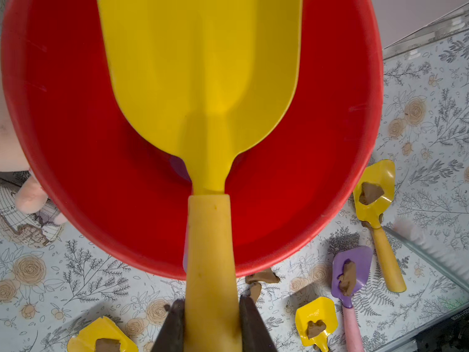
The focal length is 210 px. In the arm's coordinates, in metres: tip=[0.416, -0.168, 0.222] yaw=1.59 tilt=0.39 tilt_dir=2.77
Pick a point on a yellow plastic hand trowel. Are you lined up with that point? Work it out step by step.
Yellow plastic hand trowel: at (315, 316)
Spot straight below the gripper: (210, 306)
Offset right in the picture: about 0.210 m
Offset up in the picture: about -0.181 m
Picture right, in the arm's axes = (cos(yaw), sin(yaw)) = (cos(1.59), sin(1.59)) = (-0.019, 1.000)
Picture up, in the arm's axes = (-sin(yaw), cos(yaw)) = (-1.000, -0.019)
Move = offset right * picture right + offset up * picture up = 0.210 * (-0.019, 1.000) + (-0.181) * (-1.000, -0.019) = (0.177, 0.213) m
Goal = tip + move = (0.416, -0.168) + (0.177, 0.213) = (0.593, 0.045) m
Length of the move = sqrt(0.177^2 + 0.213^2) = 0.277 m
Lined up (within 0.02 m)? 0.277 >= 0.02, so no
